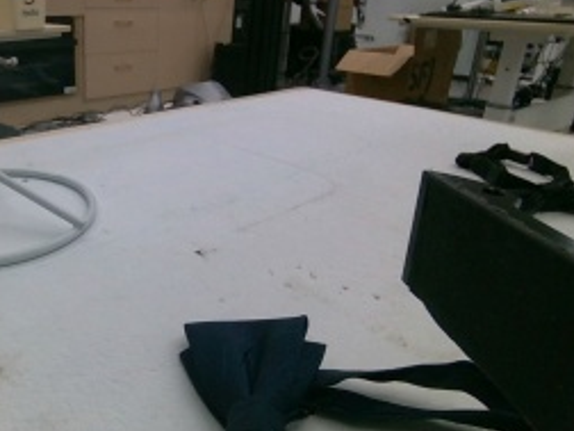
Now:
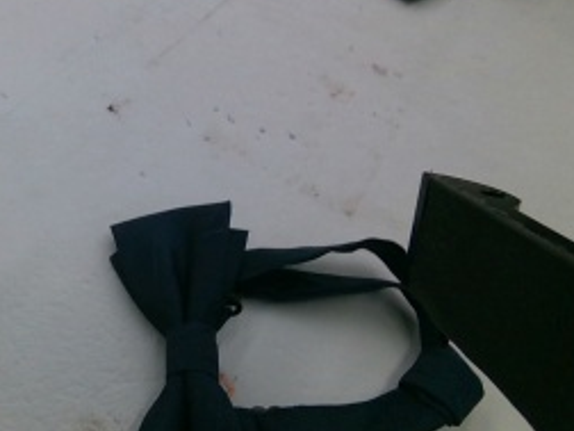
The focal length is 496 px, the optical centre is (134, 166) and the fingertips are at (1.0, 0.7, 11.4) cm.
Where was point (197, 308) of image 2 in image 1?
[264, 393]
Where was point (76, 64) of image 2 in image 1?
[172, 221]
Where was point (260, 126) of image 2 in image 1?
[343, 285]
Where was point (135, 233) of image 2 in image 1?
[208, 332]
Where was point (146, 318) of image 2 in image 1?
[209, 409]
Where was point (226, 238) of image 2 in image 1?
[300, 344]
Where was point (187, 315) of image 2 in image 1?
[253, 396]
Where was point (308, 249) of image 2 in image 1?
[387, 371]
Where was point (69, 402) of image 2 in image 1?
out of view
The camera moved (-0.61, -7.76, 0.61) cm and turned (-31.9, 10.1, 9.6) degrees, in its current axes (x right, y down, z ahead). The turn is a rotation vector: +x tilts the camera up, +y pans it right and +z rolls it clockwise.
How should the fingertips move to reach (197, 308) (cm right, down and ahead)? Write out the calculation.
In image 1: (264, 393)
Lens distortion: small
Corrected for the turn = (264, 393) rotated by (31.9, -10.1, -9.6) degrees = (176, 86)
Disparity in y = 86 − 308 = -222 px
Pixels from centre = 86 − 166 = -80 px
Depth = (focal length × move down − pixels from centre × move ahead) ÷ disparity = (496 × (-7.76) − (-80) × 0.61) ÷ (-222) = (-3848.96 − (-48.8)) ÷ (-222) = -3800.16 ÷ (-222) = 17.1 cm
Right of the camera = (x − centre x) × depth ÷ focal length = (197 − 134) × 17.1 ÷ 496 = 2.2 cm
Down from the camera = (y − centre y) × depth ÷ focal length = (308 − 166) × 17.1 ÷ 496 = 4.9 cm
Offset = (right, down, depth) − fingertips = (2.2, 4.9, 17.1) − (1.0, 0.7, 11.4) = (1.2, 4.2, 5.7) cm
Between the fingers? no
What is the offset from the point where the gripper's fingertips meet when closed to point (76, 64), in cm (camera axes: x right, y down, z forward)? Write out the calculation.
In image 1: (172, 221)
Lens distortion: small
Corrected for the turn = (172, 221) rotated by (31.9, -10.1, -9.6) degrees = (66, -71)
Disparity in y = -71 − 64 = -135 px
Pixels from centre = -71 − 166 = -237 px
Depth = (focal length × move down − pixels from centre × move ahead) ÷ disparity = (496 × (-7.76) − (-237) × 0.61) ÷ (-135) = (-3848.96 − (-144.57)) ÷ (-135) = -3704.39 ÷ (-135) = 27.4 cm
Right of the camera = (x − centre x) × depth ÷ focal length = (76 − 134) × 27.4 ÷ 496 = -3.2 cm
Down from the camera = (y − centre y) × depth ÷ focal length = (64 − 166) × 27.4 ÷ 496 = -5.6 cm
Offset = (right, down, depth) − fingertips = (-3.2, -5.6, 27.4) − (1.0, 0.7, 11.4) = (-4.2, -6.3, 16.0) cm
Between the fingers? no
